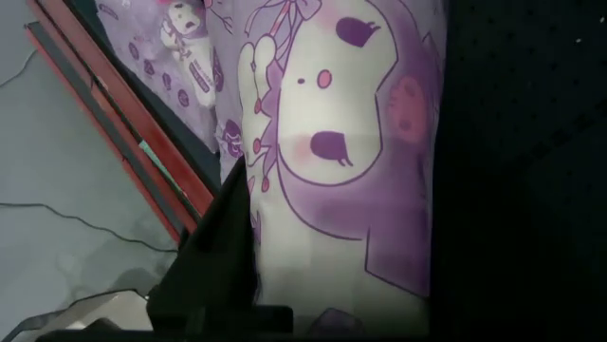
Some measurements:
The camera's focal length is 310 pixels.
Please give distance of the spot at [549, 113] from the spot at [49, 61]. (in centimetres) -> Approx. 171.3 centimetres.
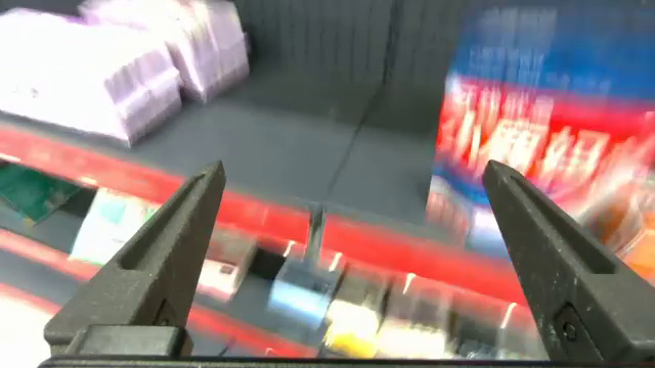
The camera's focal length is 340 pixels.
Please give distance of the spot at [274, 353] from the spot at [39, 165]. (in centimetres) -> Approx. 48.3 centimetres.
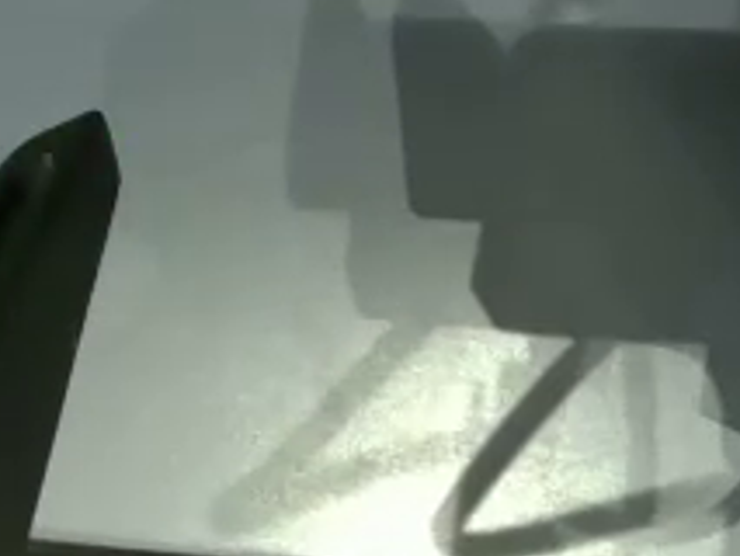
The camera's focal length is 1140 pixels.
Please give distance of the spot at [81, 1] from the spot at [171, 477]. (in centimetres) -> Approx. 9.6 centimetres.
